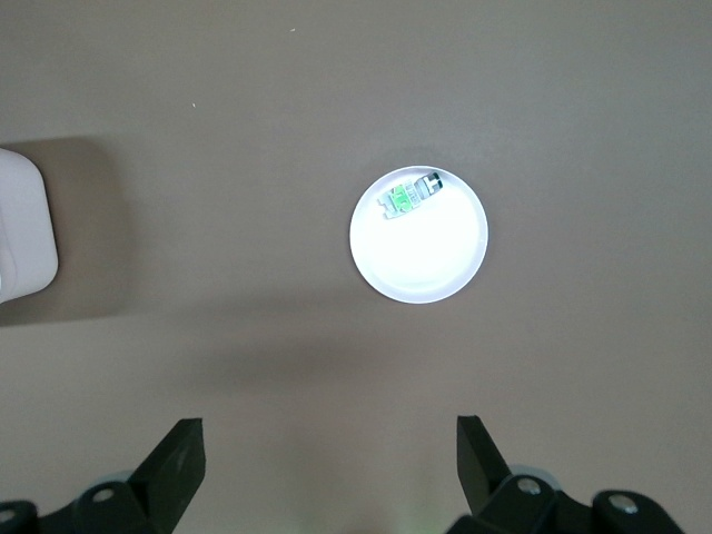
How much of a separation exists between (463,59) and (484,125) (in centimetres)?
8.9

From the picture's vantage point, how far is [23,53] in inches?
22.97

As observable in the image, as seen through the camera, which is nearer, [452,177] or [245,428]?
[452,177]

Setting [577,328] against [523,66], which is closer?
[523,66]

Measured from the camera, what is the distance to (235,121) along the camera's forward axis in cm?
58.4

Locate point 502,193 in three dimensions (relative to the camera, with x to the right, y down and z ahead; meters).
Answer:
(0.195, -0.103, 0.582)

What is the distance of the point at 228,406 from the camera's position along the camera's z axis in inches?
25.05

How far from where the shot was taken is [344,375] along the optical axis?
623 millimetres

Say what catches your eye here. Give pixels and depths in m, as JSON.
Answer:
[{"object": "pink plate", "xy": [419, 237], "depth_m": 0.592}]

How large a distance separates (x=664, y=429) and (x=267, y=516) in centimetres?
60.1

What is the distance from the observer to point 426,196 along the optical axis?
56.0cm

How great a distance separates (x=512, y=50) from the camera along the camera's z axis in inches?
21.99

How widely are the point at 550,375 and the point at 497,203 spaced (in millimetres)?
257

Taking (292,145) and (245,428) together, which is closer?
(292,145)

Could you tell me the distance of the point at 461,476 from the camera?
14.5cm

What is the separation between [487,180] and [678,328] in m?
0.339

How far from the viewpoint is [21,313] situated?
63.1 cm

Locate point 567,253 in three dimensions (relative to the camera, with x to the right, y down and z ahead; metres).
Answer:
(0.287, -0.022, 0.588)
